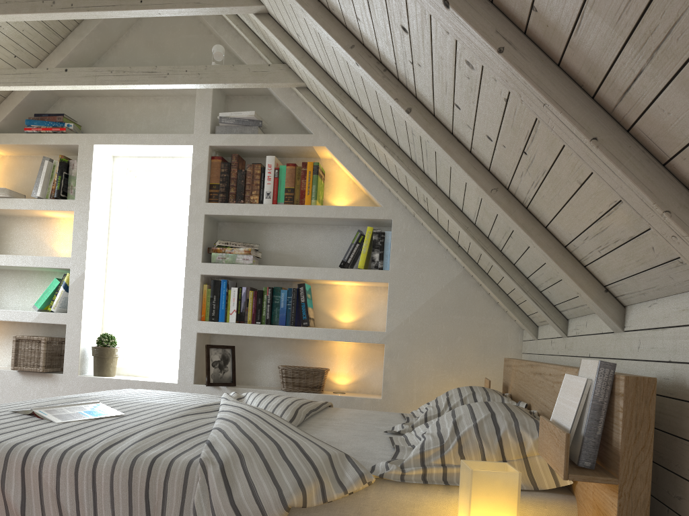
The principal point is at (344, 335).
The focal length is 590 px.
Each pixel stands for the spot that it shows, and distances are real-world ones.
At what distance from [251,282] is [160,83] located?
3.74 feet

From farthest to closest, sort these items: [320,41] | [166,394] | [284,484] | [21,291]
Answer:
[21,291], [166,394], [320,41], [284,484]

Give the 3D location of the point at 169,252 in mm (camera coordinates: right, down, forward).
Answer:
(-1084, -509, 3675)

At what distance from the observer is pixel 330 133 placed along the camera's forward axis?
124 inches

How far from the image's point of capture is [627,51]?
625 mm

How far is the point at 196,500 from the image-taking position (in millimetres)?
1211

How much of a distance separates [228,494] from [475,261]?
1.68 metres

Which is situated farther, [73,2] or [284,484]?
[73,2]

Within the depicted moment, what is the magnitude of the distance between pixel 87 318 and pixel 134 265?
0.48m

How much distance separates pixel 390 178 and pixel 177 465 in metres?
1.73

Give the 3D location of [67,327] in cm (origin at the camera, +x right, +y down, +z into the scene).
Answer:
(-158, -4, 338)

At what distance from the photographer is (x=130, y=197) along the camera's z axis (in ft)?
12.0

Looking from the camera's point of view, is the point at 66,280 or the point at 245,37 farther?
the point at 66,280

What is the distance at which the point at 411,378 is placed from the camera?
10.0 ft

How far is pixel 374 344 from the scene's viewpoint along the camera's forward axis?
3.29 meters

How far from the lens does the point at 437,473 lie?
1.28m

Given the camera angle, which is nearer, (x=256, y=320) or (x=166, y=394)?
(x=166, y=394)

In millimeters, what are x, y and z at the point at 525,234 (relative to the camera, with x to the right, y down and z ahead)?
(413, -231, 1354)

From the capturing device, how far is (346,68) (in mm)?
1746

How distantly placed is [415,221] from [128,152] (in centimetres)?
177

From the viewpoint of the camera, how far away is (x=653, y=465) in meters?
1.08

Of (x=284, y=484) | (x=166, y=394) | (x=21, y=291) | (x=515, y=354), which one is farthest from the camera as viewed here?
(x=21, y=291)

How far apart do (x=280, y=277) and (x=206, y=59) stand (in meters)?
1.43
